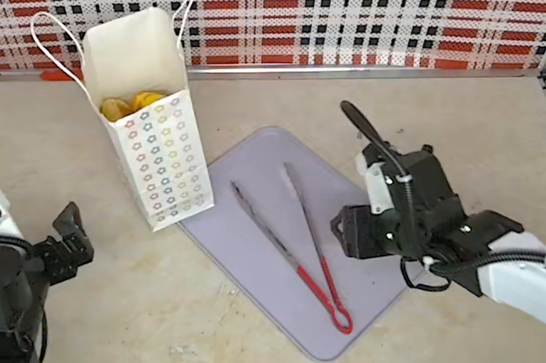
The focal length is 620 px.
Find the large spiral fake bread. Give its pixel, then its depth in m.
(116, 108), 0.975 m
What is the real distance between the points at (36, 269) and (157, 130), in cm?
24.1
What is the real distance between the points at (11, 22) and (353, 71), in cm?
69.8
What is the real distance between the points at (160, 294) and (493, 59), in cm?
81.1
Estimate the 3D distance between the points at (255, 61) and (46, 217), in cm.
65.6
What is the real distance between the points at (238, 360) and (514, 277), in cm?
44.4
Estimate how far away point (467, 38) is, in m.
1.23
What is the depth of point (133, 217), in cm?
101.6
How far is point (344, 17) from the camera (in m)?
1.20
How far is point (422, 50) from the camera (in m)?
1.26
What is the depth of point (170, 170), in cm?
90.7
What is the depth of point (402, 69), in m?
1.29
